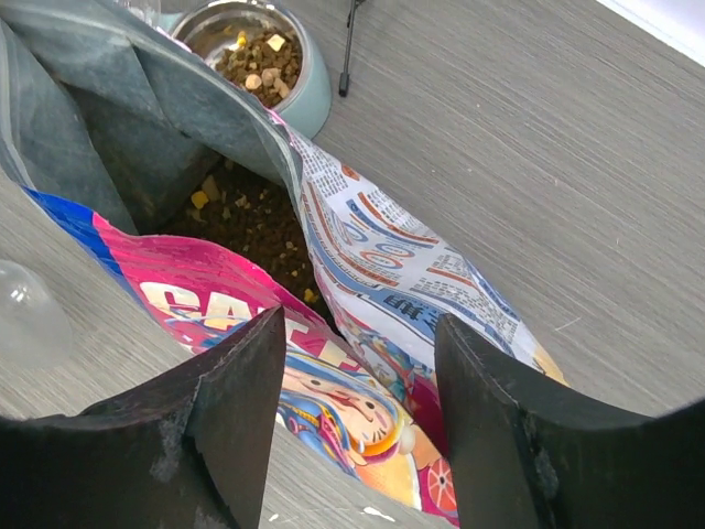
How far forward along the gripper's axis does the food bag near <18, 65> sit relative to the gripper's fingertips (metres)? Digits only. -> 0.079
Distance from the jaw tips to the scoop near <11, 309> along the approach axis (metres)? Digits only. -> 0.158
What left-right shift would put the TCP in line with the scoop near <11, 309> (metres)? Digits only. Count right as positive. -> -0.316
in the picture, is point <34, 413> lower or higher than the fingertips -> lower
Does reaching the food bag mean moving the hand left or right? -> left
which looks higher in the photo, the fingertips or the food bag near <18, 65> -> the food bag near <18, 65>
